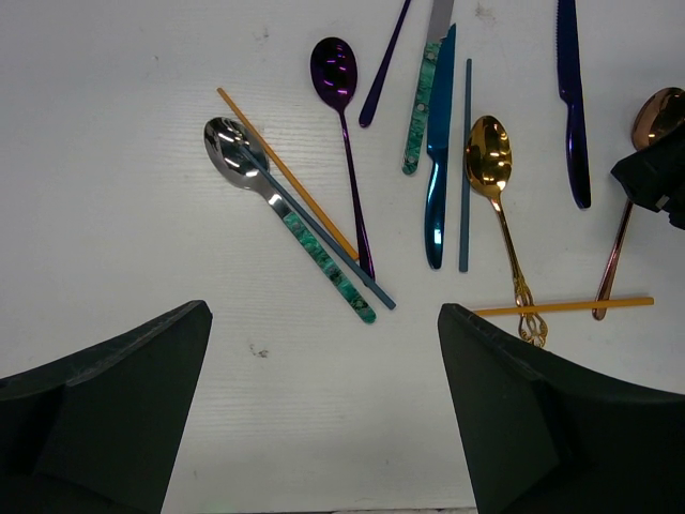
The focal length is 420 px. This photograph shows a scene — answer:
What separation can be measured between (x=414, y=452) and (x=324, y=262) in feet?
0.593

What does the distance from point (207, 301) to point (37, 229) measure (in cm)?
15.3

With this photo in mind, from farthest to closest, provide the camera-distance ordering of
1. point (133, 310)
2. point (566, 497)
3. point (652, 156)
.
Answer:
point (133, 310), point (652, 156), point (566, 497)

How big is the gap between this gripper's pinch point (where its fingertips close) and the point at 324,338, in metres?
0.212

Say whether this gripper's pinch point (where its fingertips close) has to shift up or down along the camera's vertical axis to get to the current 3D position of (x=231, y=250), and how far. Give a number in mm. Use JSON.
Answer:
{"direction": "up", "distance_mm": 29}

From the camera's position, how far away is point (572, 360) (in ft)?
1.199

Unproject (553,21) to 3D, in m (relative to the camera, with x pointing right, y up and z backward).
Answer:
(0.192, 0.216, -0.368)

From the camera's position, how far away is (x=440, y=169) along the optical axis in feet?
1.179

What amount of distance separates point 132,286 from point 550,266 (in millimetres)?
360

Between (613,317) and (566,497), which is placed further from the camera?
(613,317)

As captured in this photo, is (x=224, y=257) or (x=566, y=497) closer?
(x=566, y=497)

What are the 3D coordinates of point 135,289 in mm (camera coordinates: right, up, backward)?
(-170, -22, -349)

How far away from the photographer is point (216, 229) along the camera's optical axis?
0.353 meters

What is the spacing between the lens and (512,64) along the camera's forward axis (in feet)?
1.201

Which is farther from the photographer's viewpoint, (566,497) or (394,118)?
(394,118)

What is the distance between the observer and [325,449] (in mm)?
355

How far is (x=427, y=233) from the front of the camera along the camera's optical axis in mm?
359

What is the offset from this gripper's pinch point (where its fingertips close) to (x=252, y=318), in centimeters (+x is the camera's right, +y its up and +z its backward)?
(-6.7, -2.9, -20.4)

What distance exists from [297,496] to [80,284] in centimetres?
25.6

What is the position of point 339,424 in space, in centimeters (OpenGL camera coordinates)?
(0.1, -13.7, -35.6)

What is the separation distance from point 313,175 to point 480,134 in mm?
141

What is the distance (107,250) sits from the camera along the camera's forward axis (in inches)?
13.72

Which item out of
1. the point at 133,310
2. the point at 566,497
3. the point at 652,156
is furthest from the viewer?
the point at 133,310

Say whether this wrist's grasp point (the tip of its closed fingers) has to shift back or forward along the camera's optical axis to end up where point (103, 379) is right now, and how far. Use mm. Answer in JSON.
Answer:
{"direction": "back", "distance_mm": 65}

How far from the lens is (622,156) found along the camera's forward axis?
369 millimetres

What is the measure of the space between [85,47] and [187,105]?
0.325 ft

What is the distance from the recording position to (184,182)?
1.154 ft
